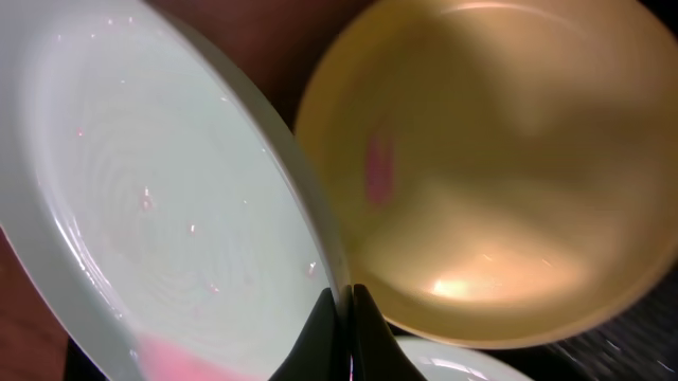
[request] Please compute the straight-line distance between pixel (317, 127) and pixel (337, 21). Answer in cm. Number only.
[reply] 9.6
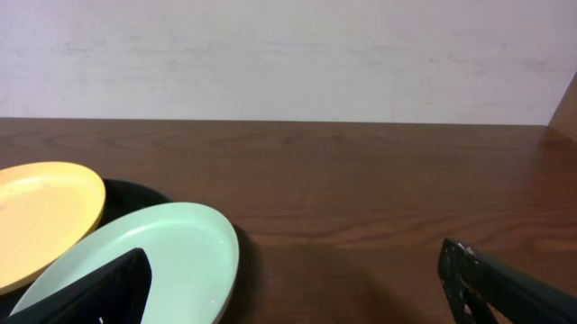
[request] Please compute the straight-line distance between pixel (94, 213) and pixel (480, 194). Answer in cm. Number only.
[reply] 48.8
